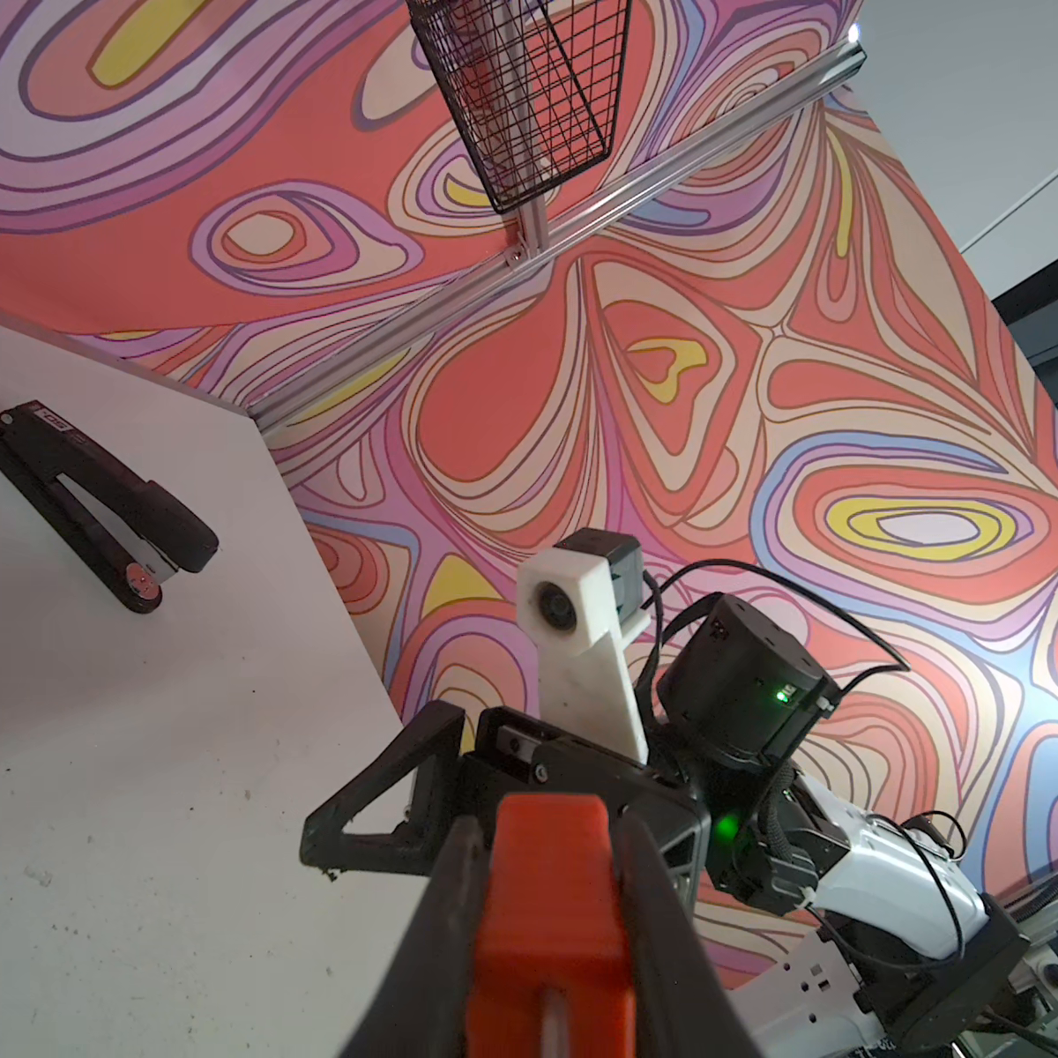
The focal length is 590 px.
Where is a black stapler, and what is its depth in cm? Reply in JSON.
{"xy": [122, 523], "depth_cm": 44.8}
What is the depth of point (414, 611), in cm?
83.4
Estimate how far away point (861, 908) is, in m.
0.371
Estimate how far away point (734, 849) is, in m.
0.297
